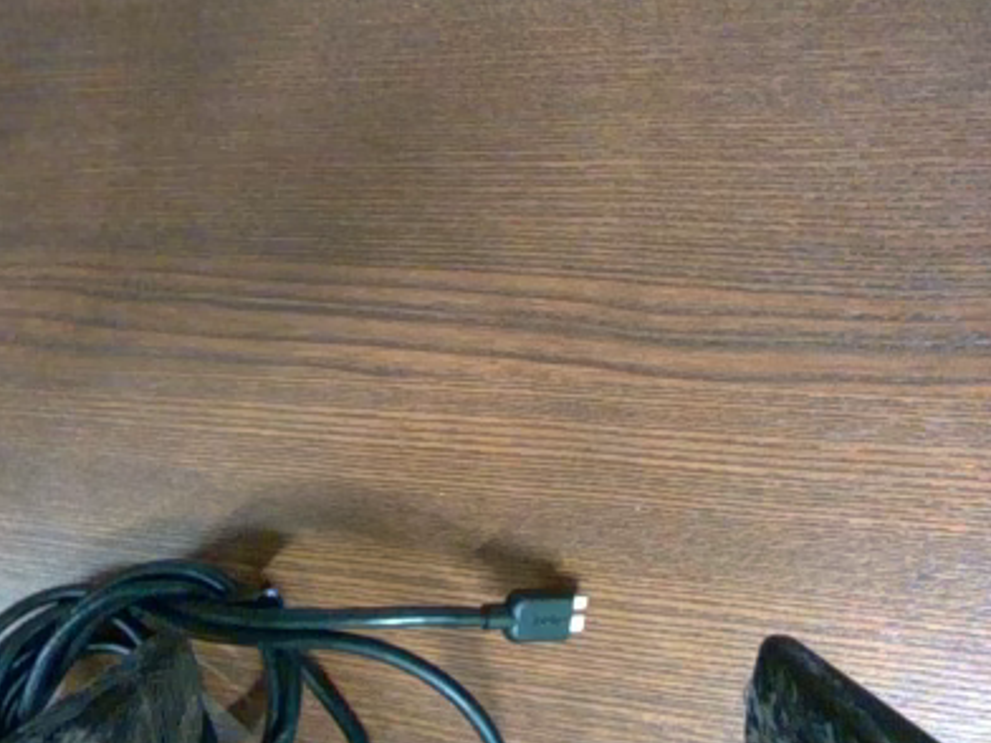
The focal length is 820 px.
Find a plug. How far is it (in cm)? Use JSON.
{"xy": [539, 612], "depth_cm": 24.4}
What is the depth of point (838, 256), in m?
0.25
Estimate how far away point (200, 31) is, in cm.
30.8
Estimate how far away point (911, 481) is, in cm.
23.5
